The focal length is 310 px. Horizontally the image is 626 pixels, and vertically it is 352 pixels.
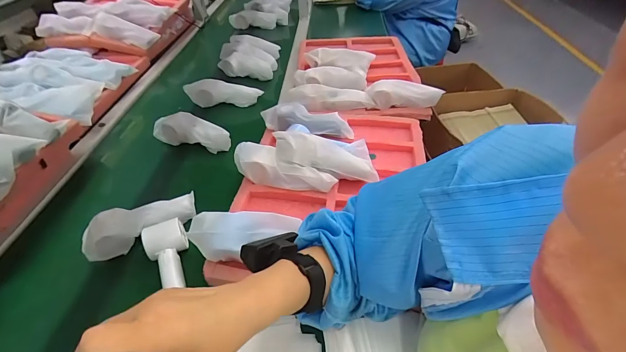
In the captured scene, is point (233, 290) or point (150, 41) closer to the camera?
point (233, 290)

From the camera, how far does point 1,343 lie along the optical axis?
51.4cm

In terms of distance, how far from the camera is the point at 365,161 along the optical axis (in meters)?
0.56

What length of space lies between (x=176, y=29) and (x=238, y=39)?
0.962 ft

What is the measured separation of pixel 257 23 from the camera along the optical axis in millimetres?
1219

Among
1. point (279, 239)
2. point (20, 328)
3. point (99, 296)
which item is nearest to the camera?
point (279, 239)

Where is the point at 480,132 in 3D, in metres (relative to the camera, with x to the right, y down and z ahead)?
(0.637, -0.168, 1.198)

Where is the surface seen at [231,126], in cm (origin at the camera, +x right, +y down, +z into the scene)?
(-22.8, -13.8, 87.5)

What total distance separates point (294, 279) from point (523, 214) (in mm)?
208

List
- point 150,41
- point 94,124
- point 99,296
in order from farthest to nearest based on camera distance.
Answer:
point 150,41, point 94,124, point 99,296

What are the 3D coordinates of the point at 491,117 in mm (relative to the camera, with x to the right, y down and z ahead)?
(689, -224, 1213)

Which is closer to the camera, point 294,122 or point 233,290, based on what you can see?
point 233,290

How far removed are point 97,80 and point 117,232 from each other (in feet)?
1.86

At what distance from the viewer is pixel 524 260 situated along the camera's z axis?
19.0 centimetres

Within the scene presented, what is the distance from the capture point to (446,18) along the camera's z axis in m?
1.43

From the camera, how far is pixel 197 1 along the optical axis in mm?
1258

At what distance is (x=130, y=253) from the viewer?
0.52m

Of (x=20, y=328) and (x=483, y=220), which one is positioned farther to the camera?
(x=20, y=328)

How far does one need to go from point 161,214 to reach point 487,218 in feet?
1.58

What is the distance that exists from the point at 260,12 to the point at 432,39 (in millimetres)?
776

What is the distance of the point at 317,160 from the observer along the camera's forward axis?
0.55m

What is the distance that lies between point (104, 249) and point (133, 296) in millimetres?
85

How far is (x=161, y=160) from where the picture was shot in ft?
2.41
